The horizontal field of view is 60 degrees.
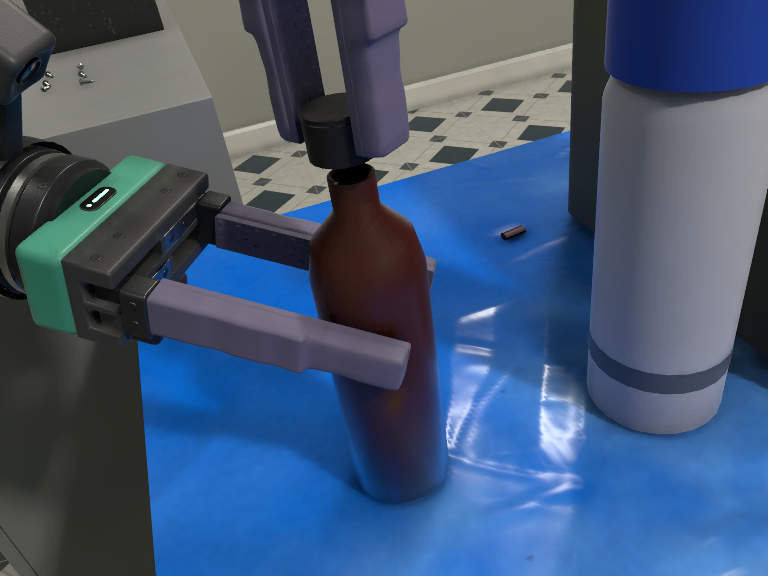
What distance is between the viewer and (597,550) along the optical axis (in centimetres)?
28.1

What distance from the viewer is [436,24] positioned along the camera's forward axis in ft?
8.23

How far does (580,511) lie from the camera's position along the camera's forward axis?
297mm

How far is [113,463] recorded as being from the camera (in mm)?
846

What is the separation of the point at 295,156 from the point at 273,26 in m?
2.27

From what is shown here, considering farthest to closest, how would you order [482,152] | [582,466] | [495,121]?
[495,121] → [482,152] → [582,466]

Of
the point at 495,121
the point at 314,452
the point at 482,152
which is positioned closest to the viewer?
the point at 314,452

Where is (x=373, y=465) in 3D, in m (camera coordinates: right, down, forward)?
(-0.005, 0.079, 0.297)

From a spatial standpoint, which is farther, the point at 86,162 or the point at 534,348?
the point at 534,348

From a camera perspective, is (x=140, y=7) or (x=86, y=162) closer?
(x=86, y=162)

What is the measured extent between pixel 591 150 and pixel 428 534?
270mm

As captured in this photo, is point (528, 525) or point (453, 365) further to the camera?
point (453, 365)

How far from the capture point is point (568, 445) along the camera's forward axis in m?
0.33

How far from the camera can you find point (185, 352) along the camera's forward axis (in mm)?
429

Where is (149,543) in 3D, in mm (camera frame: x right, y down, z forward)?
(-330, 360, 940)

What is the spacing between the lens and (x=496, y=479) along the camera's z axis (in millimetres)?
316

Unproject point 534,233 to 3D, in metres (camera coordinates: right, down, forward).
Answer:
(0.110, -0.040, 0.488)

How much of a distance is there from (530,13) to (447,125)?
60.1 centimetres

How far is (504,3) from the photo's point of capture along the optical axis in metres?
2.56

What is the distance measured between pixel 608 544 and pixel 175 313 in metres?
0.20

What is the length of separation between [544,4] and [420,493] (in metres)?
2.67

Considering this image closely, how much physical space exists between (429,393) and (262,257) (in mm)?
96

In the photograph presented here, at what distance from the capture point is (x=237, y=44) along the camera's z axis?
7.559ft
